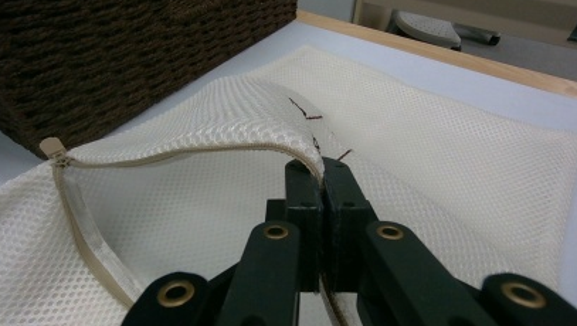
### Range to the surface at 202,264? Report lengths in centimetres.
around 18.4 centimetres

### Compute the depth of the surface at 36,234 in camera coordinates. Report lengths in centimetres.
around 16.9 centimetres

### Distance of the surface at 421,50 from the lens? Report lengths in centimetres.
around 41.4 centimetres

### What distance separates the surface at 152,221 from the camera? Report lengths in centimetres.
around 20.4 centimetres

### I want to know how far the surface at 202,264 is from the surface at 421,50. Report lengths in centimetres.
around 38.9 centimetres

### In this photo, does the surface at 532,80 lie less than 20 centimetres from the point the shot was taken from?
nope

